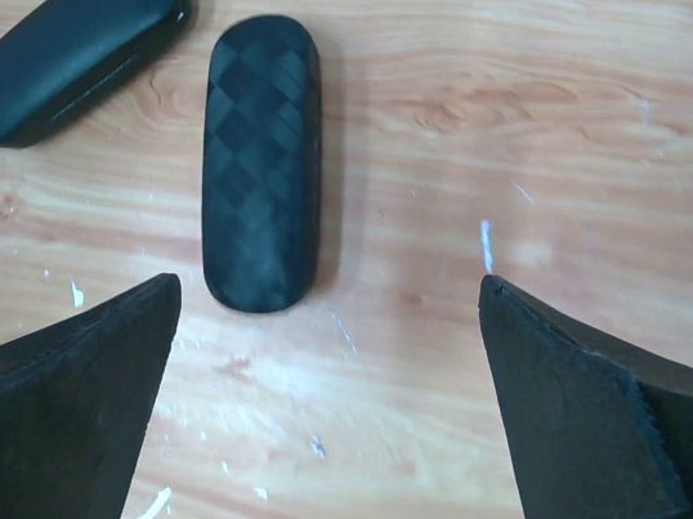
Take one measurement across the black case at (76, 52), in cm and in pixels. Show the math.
True size: about 6.3 cm
Endpoints: (42, 4), (106, 93)
Size in the image = sqrt((106 - 42)^2 + (93 - 4)^2) = 110 px
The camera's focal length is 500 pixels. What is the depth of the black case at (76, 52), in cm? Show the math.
Depth = focal length * true size / size in the image = 500 * 6.3 / 110 = 28.6 cm
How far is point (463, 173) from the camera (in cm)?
26.8
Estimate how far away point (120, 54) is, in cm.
28.5
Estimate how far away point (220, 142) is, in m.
0.26
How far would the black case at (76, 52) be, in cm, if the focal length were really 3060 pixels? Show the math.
Depth = focal length * true size / size in the image = 3060 * 6.3 / 110 = 175.3 cm
